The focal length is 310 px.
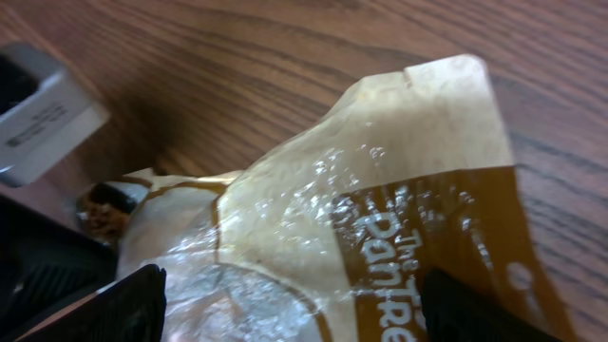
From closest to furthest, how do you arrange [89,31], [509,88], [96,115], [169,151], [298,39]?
[96,115], [509,88], [298,39], [169,151], [89,31]

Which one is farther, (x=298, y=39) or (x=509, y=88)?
(x=298, y=39)

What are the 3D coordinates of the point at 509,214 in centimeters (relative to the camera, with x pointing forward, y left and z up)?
(12.1, -8.2, -1.8)

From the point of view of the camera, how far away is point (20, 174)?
0.090m

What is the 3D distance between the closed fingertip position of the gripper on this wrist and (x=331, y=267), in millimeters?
37

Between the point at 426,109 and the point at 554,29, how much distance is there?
0.191 feet

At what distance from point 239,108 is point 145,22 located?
0.308 ft

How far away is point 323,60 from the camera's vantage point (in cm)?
15.4

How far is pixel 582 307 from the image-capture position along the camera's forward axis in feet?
0.373

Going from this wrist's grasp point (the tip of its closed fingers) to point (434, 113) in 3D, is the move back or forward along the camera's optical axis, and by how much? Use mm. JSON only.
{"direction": "forward", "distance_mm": 33}

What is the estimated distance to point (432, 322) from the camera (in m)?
0.090

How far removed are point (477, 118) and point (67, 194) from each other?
249 mm

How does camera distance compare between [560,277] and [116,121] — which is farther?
[116,121]

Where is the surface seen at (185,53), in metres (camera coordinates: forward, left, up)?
(0.183, 0.069, 0.069)

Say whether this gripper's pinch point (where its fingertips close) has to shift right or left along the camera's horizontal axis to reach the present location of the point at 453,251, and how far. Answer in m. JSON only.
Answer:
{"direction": "right", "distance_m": 0.059}

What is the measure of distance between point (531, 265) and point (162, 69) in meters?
0.212

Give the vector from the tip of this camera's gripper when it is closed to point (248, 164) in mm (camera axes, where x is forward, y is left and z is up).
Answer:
(69, 28, 37)

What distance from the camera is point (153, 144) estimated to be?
186 millimetres

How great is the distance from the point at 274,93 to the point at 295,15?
4.2 centimetres

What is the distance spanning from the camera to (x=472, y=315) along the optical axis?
70 mm

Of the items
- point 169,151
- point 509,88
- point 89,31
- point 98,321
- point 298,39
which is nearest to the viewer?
point 98,321

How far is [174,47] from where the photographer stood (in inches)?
7.32

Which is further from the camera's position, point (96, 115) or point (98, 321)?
point (96, 115)

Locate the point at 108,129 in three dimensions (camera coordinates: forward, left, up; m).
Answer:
(0.200, 0.126, 0.026)

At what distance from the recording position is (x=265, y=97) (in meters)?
0.164

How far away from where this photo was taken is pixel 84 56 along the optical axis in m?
0.212

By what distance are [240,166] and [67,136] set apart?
3.19 inches
